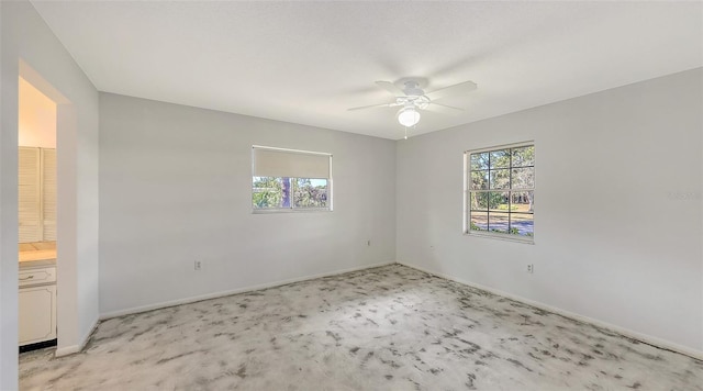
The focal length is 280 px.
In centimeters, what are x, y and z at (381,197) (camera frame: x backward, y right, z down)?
(-534, 58, 3)

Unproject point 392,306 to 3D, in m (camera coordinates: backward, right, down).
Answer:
(-3.38, 0.50, 1.36)

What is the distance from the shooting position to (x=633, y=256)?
273 cm

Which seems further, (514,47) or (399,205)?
(399,205)

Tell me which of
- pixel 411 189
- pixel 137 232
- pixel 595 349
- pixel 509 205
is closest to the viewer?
pixel 595 349

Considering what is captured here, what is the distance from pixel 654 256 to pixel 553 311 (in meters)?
1.12

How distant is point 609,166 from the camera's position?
2.88m

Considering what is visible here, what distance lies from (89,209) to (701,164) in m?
5.58

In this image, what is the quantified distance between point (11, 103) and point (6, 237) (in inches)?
26.4

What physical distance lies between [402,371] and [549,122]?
3228mm

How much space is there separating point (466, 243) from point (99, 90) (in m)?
5.00

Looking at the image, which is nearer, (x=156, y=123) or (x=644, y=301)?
(x=644, y=301)

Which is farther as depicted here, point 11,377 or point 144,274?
point 144,274

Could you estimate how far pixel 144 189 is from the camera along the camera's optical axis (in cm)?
321

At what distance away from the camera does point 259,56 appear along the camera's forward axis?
87.0 inches

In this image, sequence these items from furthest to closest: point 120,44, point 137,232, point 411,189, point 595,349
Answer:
1. point 411,189
2. point 137,232
3. point 595,349
4. point 120,44

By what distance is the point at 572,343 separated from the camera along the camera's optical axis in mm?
2566

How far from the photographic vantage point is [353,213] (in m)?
4.96

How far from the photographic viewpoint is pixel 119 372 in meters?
2.09

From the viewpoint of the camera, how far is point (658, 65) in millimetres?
2346

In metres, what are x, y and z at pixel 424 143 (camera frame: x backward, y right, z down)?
(-4.90, 1.30, -0.93)

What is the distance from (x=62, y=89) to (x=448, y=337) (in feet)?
12.5

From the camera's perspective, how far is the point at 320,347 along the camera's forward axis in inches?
97.1
